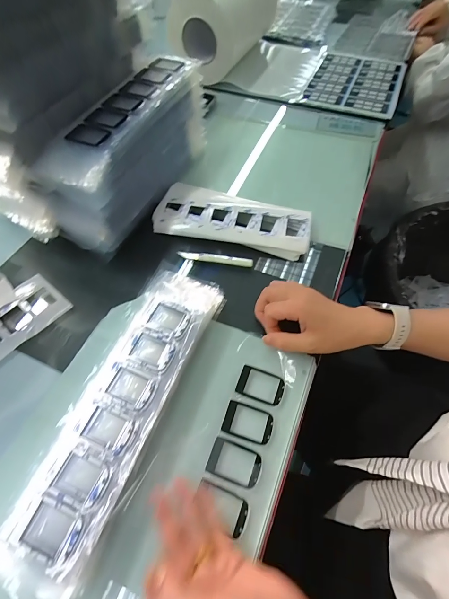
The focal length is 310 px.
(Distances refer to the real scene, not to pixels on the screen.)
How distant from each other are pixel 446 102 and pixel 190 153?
725 mm

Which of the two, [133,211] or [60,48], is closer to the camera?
[60,48]

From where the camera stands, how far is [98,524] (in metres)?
0.25

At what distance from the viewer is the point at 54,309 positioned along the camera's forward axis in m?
0.41

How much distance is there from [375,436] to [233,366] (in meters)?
0.29

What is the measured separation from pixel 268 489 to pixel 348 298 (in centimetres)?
62.8

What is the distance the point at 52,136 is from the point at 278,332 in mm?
360

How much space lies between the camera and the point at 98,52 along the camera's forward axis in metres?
0.42

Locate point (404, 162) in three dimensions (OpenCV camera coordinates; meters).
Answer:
(0.518, -0.393, 0.882)

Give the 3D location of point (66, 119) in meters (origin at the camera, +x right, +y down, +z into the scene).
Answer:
(-0.203, -0.230, 0.394)

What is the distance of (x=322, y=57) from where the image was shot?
920 mm

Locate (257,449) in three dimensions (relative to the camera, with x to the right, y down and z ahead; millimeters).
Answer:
(34, 154, 316)

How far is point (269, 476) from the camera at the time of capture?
0.30 meters

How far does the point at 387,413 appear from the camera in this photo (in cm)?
49.5

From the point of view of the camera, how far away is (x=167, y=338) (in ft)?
1.10

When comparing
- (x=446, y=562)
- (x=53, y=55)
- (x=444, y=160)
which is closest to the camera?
(x=446, y=562)

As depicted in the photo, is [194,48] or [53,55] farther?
[194,48]

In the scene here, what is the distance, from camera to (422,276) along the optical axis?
1.01m

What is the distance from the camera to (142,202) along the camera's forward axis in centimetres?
50.1

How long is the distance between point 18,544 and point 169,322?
22.0 cm

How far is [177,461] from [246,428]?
0.250 feet

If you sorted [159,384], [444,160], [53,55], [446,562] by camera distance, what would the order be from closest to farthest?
[446,562]
[159,384]
[53,55]
[444,160]

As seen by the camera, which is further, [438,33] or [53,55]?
[438,33]
